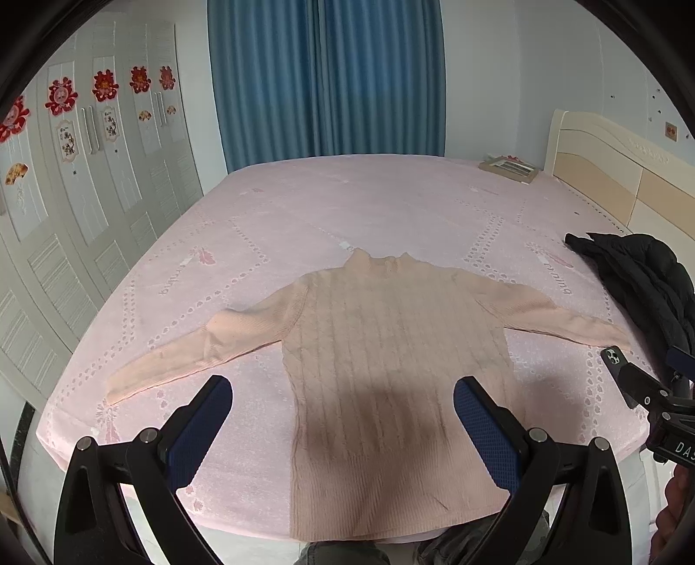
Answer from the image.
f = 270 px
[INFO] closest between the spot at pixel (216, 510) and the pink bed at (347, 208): The spot at pixel (216, 510)
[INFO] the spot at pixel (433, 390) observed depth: 12.6 in
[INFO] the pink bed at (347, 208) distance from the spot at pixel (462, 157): 66.2 in
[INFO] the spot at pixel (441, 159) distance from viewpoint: 51.9 in
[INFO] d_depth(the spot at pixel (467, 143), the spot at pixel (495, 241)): 44.0 in
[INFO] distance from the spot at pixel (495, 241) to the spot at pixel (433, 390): 19.4 in
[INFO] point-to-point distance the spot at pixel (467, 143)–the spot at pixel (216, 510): 96.3 in
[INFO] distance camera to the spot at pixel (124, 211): 44.6 in
